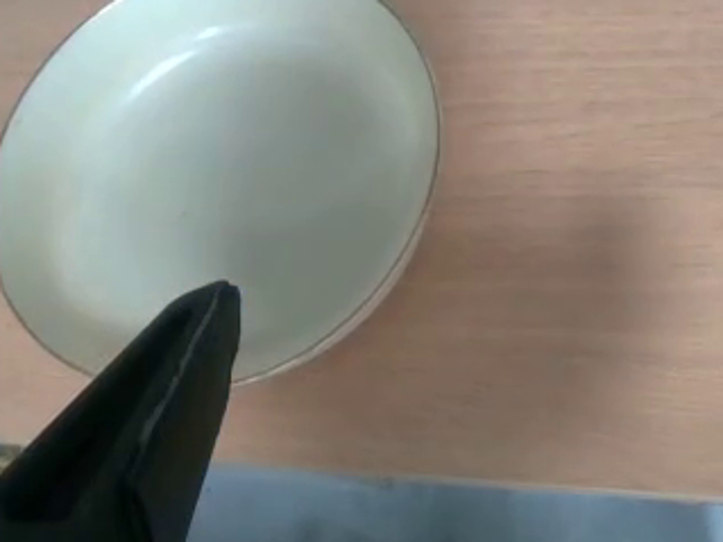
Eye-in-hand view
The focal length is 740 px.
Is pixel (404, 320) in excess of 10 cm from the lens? Yep
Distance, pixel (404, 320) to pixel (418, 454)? Around 4.3 cm
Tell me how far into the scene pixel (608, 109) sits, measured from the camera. Around 24.3 cm
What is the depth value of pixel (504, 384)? Around 22.6 cm
